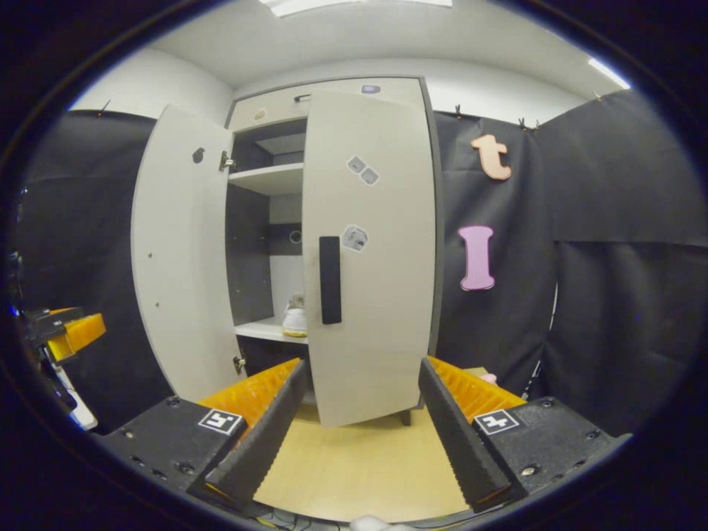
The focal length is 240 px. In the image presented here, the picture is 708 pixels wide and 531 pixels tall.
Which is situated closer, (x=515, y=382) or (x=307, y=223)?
(x=307, y=223)

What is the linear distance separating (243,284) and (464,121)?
129.3cm

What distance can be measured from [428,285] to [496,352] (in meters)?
0.871

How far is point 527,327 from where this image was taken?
35.21 inches

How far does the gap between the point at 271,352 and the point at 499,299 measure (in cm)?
99.1

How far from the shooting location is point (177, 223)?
1.180 feet

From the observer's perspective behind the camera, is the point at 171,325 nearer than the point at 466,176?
Yes

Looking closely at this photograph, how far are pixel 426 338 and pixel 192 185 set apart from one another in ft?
2.033

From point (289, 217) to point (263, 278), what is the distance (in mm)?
245

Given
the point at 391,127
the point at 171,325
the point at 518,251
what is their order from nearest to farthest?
the point at 171,325, the point at 391,127, the point at 518,251

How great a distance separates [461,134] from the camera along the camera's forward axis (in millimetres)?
921

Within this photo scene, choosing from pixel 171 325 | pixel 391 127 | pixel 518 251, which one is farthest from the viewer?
pixel 518 251

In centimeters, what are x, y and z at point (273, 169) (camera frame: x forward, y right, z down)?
(49.6, -19.0, -25.7)

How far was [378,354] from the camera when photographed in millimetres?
447

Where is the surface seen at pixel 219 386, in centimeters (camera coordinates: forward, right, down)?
(42.7, -32.6, 32.7)

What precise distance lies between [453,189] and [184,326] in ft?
3.648

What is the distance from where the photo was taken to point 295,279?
787 mm

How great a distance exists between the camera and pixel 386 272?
43.5cm

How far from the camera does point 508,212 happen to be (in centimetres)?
88.3

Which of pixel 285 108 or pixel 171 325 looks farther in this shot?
pixel 285 108

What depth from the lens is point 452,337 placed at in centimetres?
98.9

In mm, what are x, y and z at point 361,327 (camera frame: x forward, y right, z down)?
(436, 13, 134)

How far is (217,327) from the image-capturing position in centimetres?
47.6
